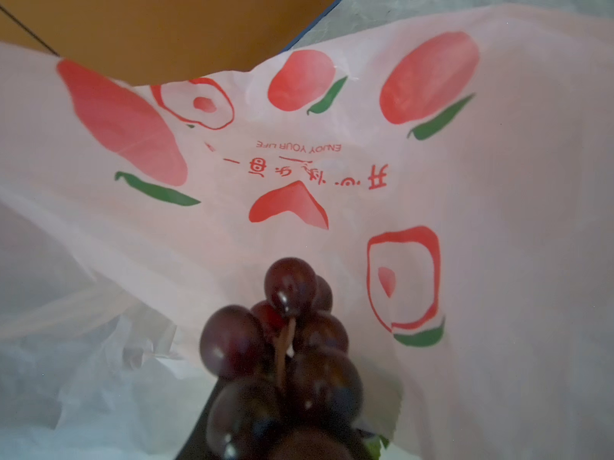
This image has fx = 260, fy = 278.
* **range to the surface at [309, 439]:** 53 mm.
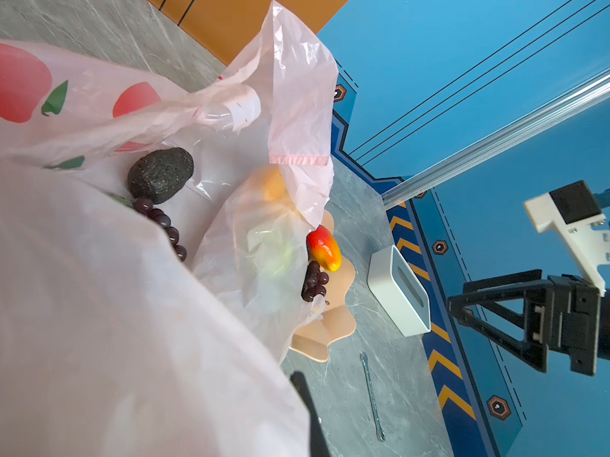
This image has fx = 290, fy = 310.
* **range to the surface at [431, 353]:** 838 mm.
